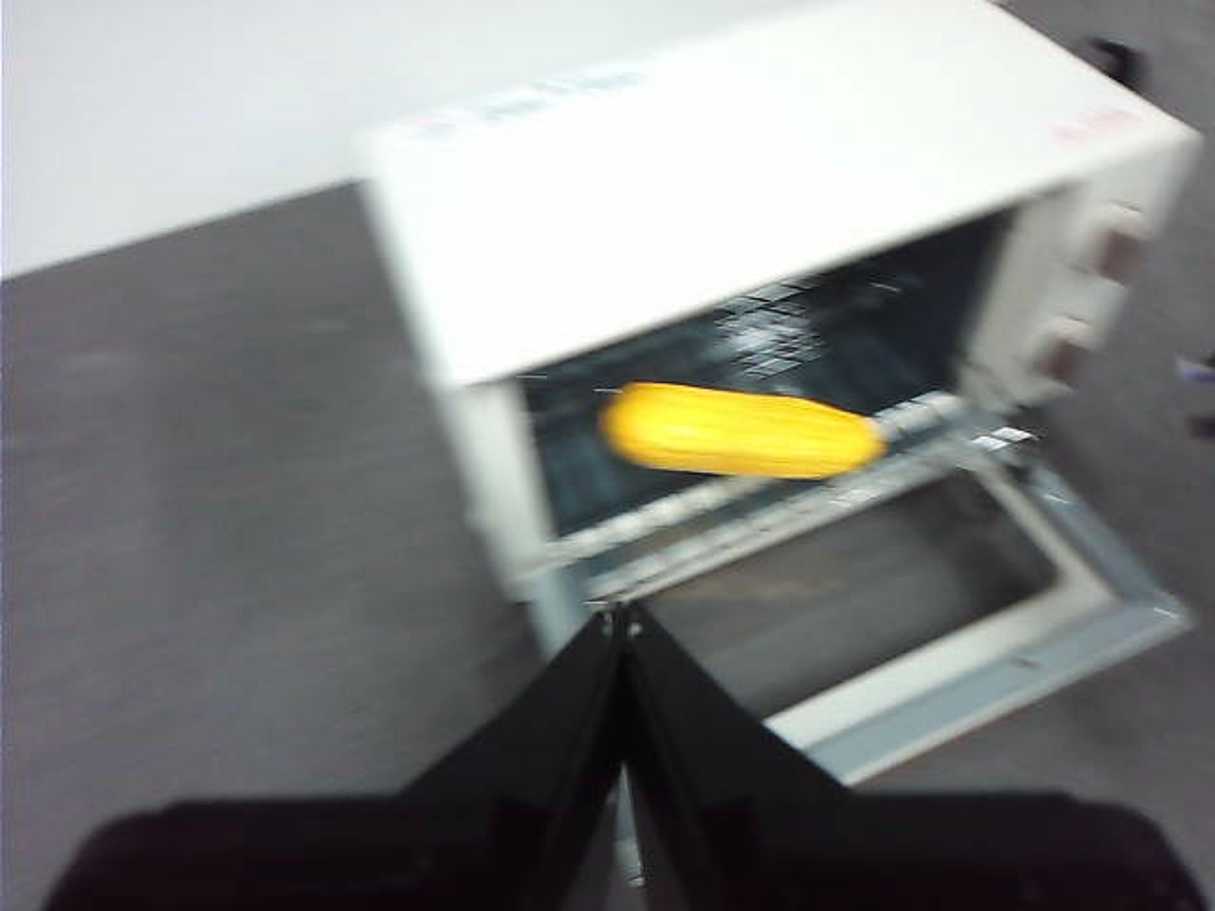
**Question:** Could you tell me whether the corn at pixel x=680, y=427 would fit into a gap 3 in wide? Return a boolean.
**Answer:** true

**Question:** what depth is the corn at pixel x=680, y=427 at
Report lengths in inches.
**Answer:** around 16.3 in

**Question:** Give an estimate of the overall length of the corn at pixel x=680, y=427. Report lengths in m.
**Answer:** around 0.141 m

